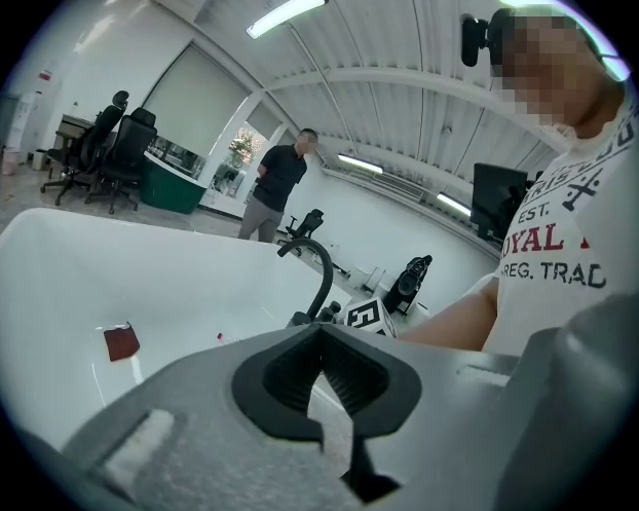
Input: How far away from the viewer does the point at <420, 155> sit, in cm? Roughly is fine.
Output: 216 centimeters
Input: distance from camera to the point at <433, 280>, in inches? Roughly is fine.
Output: 132 inches
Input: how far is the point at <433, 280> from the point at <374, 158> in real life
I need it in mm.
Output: 3282 millimeters
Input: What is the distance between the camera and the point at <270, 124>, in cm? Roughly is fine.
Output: 269 centimeters
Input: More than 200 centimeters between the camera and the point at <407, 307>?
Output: Yes
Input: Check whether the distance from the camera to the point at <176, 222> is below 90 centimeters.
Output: No
